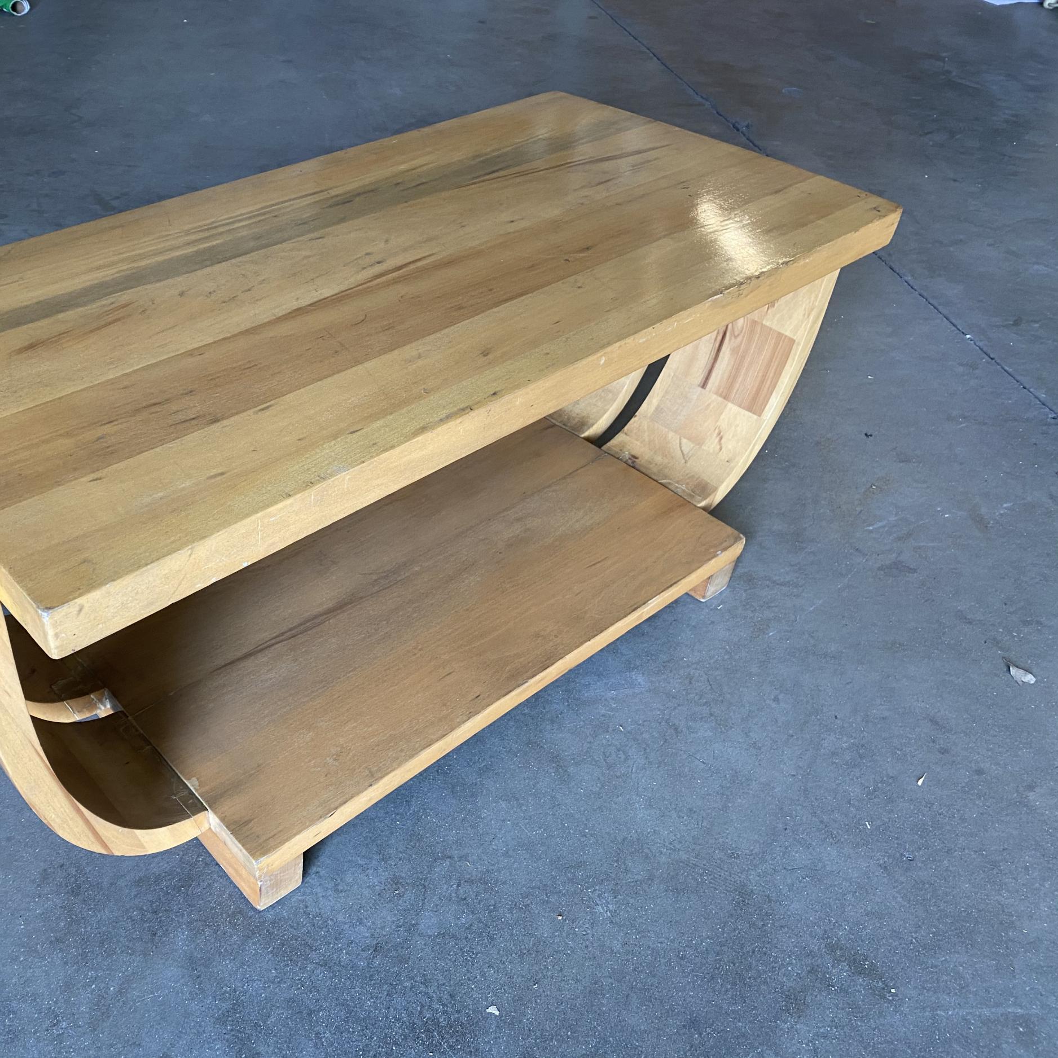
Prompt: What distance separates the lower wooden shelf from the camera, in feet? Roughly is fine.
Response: 4 ft

